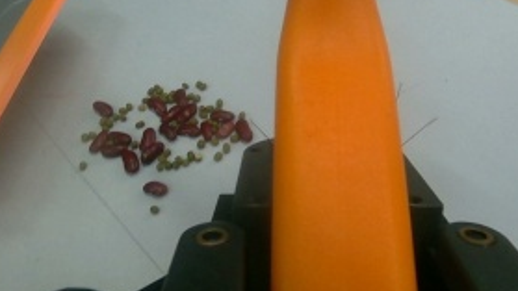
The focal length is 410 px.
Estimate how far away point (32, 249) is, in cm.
20.8
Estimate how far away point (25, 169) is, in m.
0.236
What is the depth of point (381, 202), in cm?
7.1
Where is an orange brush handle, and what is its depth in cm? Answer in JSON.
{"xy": [342, 290], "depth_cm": 6.5}
